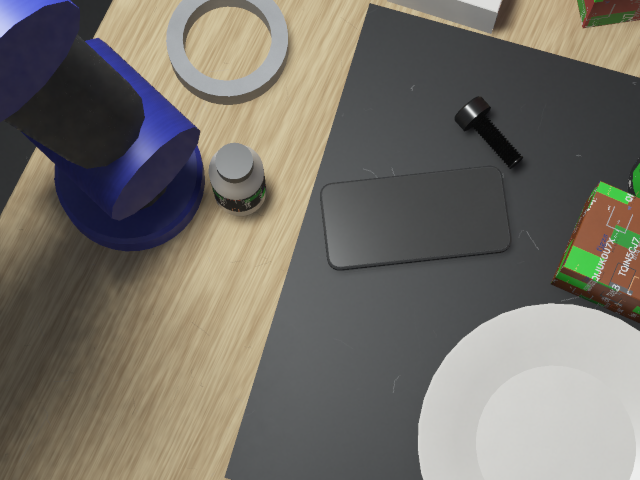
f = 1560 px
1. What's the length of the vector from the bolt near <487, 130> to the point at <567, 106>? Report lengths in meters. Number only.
0.08
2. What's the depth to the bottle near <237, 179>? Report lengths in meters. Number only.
1.24
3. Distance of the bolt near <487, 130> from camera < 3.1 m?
Yes.
